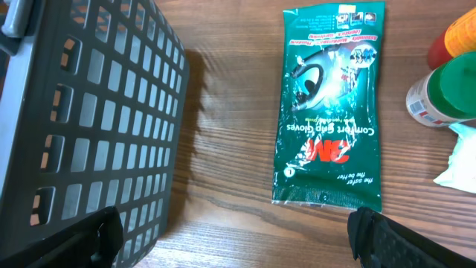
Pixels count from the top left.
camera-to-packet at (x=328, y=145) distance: 331 mm.
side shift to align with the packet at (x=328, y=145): Right 123 mm.
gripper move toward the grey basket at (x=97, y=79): Left 116 mm, up 26 mm, forward 126 mm.
